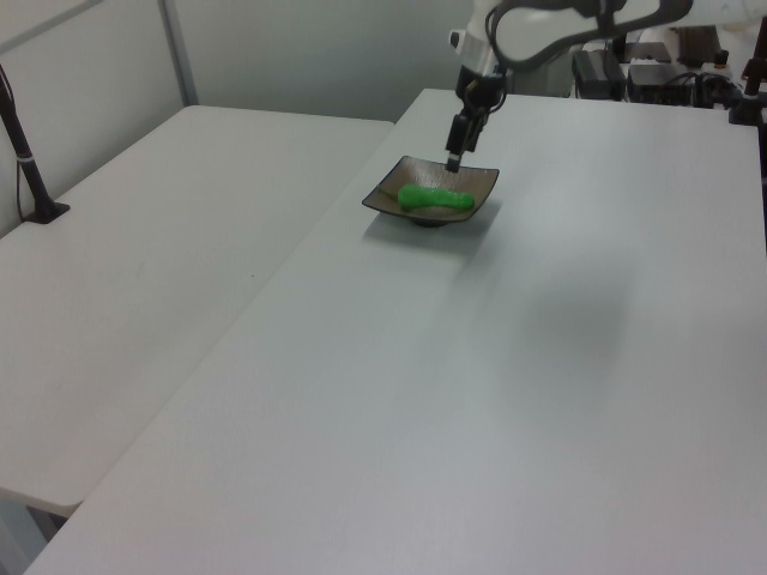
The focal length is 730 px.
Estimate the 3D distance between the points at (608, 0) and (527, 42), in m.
0.110
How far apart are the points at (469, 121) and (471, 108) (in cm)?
3.0
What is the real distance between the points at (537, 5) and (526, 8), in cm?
1.4
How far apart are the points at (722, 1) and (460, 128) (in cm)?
40.7
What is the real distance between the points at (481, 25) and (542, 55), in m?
0.156
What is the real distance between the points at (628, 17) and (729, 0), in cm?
11.4
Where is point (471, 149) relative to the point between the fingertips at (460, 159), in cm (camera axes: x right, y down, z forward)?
2.2, -2.4, 3.0
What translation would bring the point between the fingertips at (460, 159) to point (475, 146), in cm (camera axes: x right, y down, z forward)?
2.8, -2.7, 2.4
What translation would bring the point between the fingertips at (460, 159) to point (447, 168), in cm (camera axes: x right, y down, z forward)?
-2.6, 2.1, -4.3
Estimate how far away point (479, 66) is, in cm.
111.2
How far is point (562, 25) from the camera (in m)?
0.938
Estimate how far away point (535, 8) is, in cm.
94.8
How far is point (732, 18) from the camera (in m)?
0.893
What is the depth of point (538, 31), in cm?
95.1
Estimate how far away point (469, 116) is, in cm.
116.3
